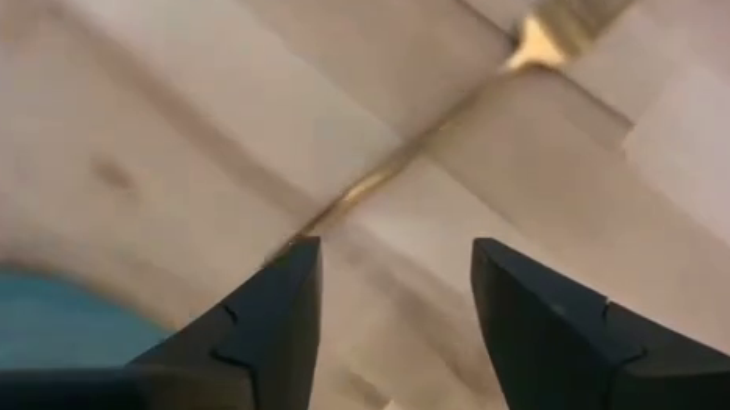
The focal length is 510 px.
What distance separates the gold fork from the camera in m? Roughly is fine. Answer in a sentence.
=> Seen from the camera, the gold fork lies at a depth of 0.18 m.
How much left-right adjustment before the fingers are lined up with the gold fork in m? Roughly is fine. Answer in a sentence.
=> Lining my fingers up with the gold fork takes a sideways move of 0.07 m to the right.
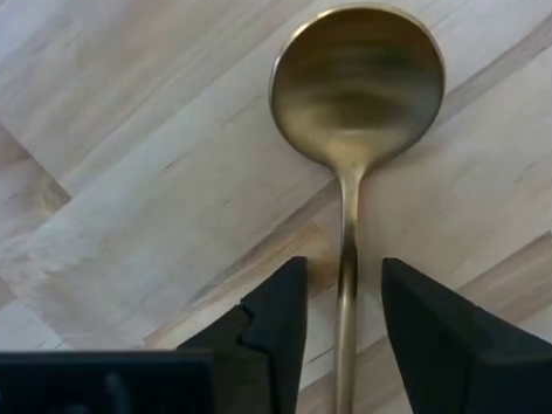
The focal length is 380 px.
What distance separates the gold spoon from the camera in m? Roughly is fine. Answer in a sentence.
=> Seen from the camera, the gold spoon lies at a depth of 0.09 m.
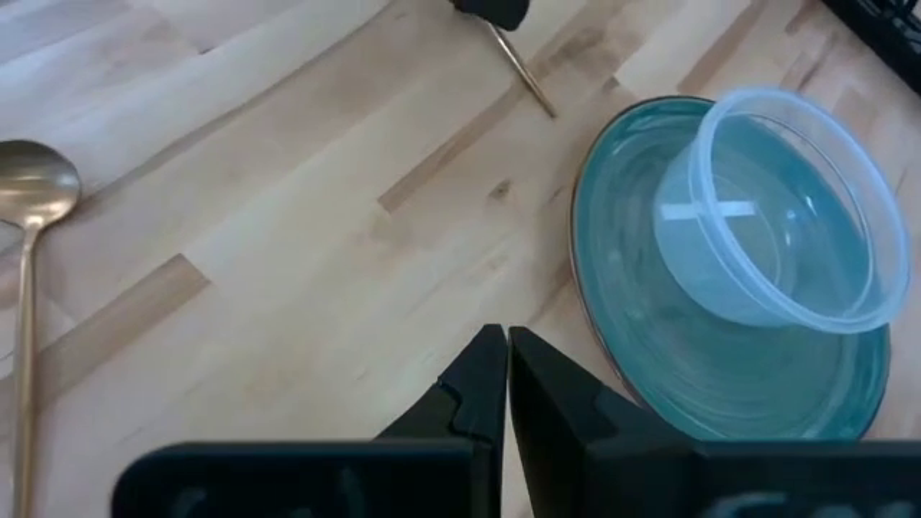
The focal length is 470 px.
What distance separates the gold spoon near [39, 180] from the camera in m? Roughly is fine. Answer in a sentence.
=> Seen from the camera, the gold spoon near [39, 180] lies at a depth of 0.21 m.
